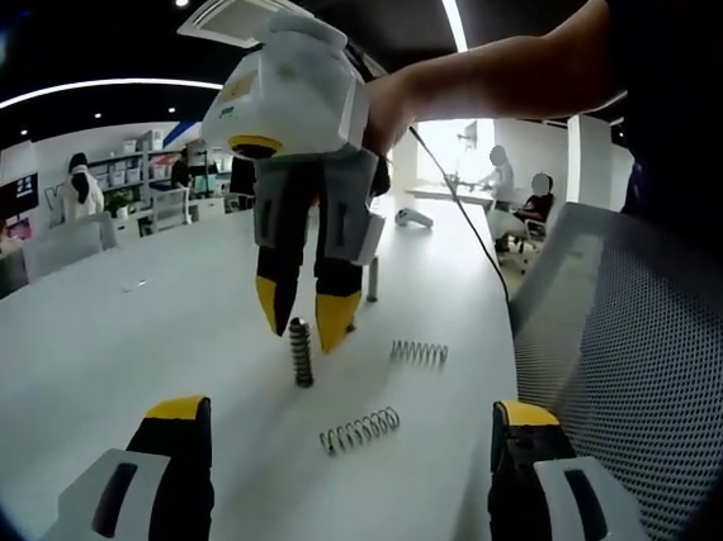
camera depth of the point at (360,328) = 0.285 meters.
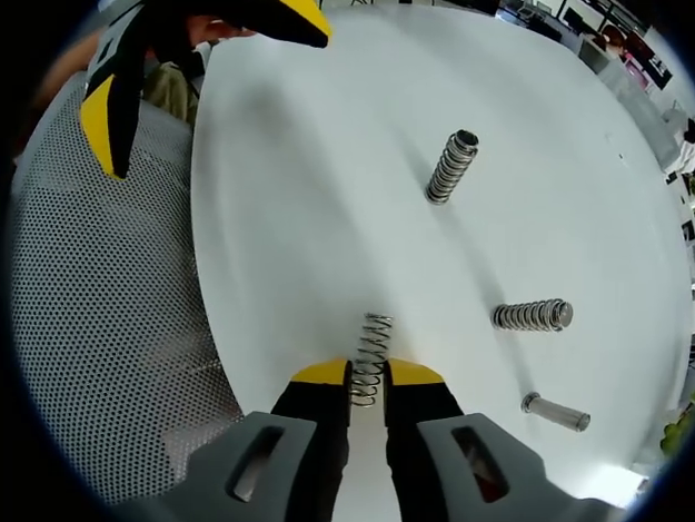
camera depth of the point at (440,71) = 0.184 meters.
